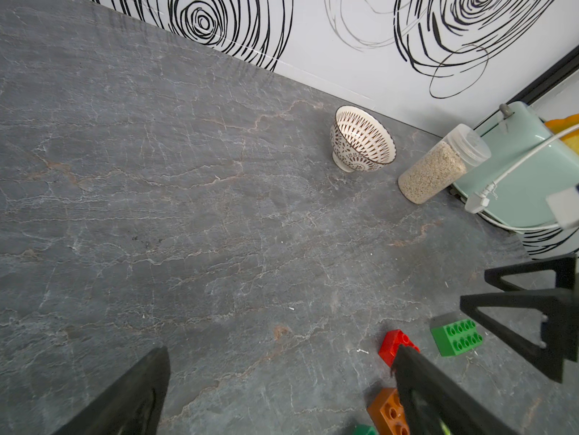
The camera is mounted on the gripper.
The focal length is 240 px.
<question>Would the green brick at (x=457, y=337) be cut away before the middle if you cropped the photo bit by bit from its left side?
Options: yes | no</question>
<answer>no</answer>
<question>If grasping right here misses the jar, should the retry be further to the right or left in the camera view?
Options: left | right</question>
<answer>right</answer>
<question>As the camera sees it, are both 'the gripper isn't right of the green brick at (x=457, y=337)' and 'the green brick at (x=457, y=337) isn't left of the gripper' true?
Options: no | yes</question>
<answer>yes</answer>
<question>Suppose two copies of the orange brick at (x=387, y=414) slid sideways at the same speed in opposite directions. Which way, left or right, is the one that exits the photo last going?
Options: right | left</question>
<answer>left</answer>
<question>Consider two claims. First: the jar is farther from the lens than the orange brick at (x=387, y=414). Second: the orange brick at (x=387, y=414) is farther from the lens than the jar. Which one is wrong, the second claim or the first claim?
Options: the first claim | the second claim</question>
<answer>the second claim</answer>
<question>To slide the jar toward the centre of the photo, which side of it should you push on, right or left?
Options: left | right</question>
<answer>right</answer>
